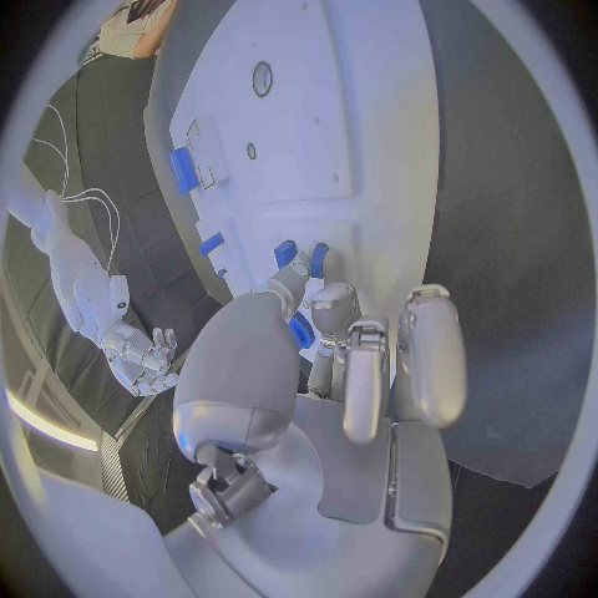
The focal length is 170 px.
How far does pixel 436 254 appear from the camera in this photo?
92mm

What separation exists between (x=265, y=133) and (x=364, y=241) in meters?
0.104

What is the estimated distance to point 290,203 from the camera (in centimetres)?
13.7

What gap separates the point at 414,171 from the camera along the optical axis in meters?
0.071

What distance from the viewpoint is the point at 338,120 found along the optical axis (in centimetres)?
7.5

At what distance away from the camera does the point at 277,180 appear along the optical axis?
126 millimetres

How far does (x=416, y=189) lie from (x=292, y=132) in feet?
0.285

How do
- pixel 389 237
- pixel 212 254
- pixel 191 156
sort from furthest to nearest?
pixel 212 254
pixel 191 156
pixel 389 237

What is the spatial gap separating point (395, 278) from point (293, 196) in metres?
0.094

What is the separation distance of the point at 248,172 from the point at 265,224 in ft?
0.159

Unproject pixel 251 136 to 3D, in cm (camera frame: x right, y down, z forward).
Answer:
(-4.5, -11.6, 11.7)

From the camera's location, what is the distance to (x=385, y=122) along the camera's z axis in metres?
0.066

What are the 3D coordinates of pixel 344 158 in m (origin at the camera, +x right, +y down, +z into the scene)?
(0.025, -0.068, 0.086)

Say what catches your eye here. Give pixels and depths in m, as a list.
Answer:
- small blue peg (300, 332): 0.221 m

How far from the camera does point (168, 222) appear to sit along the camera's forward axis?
2.786 feet

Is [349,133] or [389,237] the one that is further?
[389,237]

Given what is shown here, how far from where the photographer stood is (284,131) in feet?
0.321

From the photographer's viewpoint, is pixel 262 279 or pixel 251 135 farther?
pixel 262 279
